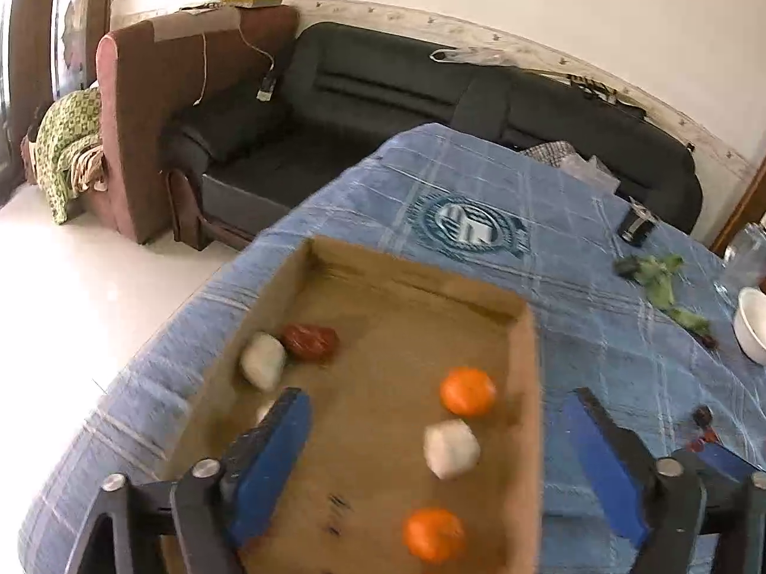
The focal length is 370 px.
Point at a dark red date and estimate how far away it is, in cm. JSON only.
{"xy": [311, 342], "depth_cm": 23.9}
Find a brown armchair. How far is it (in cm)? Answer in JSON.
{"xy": [162, 89], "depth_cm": 84.6}
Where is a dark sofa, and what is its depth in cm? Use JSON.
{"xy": [440, 89], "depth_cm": 120.3}
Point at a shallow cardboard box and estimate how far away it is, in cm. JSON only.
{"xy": [381, 272], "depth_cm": 31.0}
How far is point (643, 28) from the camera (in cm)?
101.9
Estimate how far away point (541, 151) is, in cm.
110.4
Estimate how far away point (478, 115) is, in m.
1.214
